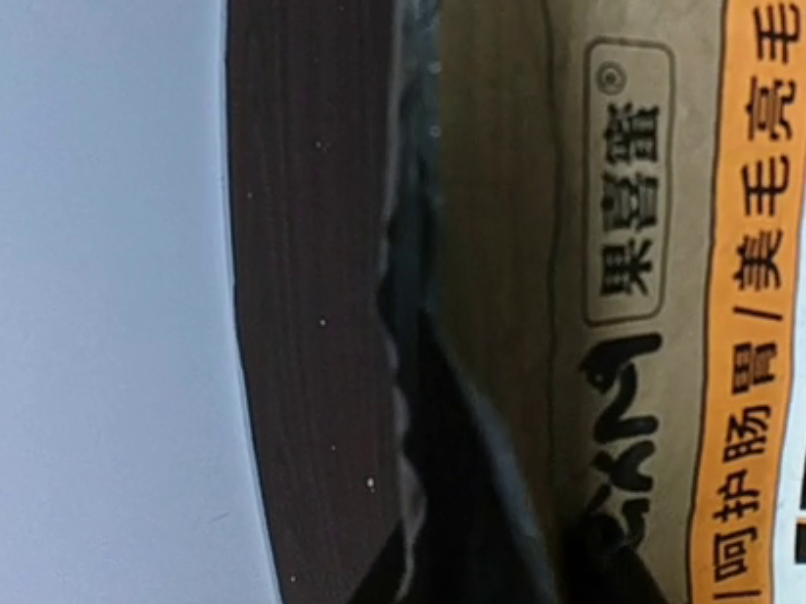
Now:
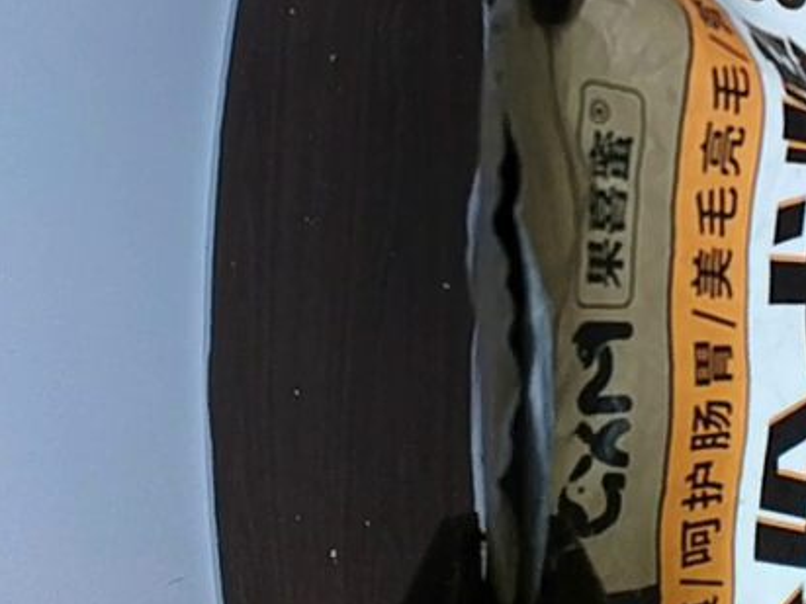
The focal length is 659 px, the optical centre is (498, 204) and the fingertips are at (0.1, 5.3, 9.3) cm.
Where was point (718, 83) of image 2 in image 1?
[762, 26]
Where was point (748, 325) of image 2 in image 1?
[795, 315]
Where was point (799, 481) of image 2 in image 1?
out of view
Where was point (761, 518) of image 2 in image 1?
[802, 519]
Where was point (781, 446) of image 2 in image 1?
out of view
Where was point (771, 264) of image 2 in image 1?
out of view
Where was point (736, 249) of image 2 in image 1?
[787, 228]
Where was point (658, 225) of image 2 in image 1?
[695, 212]
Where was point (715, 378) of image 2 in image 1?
[754, 381]
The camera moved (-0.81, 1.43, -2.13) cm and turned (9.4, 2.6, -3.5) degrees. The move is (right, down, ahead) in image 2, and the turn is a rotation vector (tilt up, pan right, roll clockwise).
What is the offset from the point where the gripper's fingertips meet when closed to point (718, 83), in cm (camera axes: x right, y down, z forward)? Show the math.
Match in image 1: (762, 26)
Lens distortion: significant, but it mostly cancels in the depth
Corrected for the turn = (762, 26) rotated by (-9.4, -2.6, 3.5) degrees = (728, 155)
Parallax in y = 155 − 83 = 72 px
Pixels from centre = 155 − 204 = -49 px
Depth = (focal length × move down − pixels from centre × move ahead) ÷ parallax = (659 × 1.43 − (-49) × (-2.13)) ÷ 72 = (942.37 − 104.37) ÷ 72 = 838 ÷ 72 = 11.6 cm
Right of the camera ≈ 4.1 cm
Down from the camera ≈ -2.2 cm
Offset = (right, down, depth) − fingertips = (4.1, -2.2, 11.6) − (0.1, 5.3, 9.3) = (4.0, -7.5, 2.3) cm
Between the fingers? no
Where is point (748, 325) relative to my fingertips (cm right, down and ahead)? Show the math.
Match in image 1: (795, 315)
Lens distortion: significant, but it mostly cancels in the depth
Corrected for the turn = (795, 315) rotated by (-9.4, -2.6, 3.5) degrees = (761, 445)
Parallax in y = 445 − 325 = 120 px
Pixels from centre = 445 − 204 = 241 px
Depth = (focal length × move down − pixels from centre × move ahead) ÷ parallax = (659 × 1.43 − 241 × (-2.13)) ÷ 120 = (942.37 − (-513.33)) ÷ 120 = 1455.7 ÷ 120 = 12.1 cm
Right of the camera ≈ 4.9 cm
Down from the camera ≈ 2.4 cm
Offset = (right, down, depth) − fingertips = (4.9, 2.4, 12.1) − (0.1, 5.3, 9.3) = (4.8, -2.9, 2.8) cm
Between the fingers? no
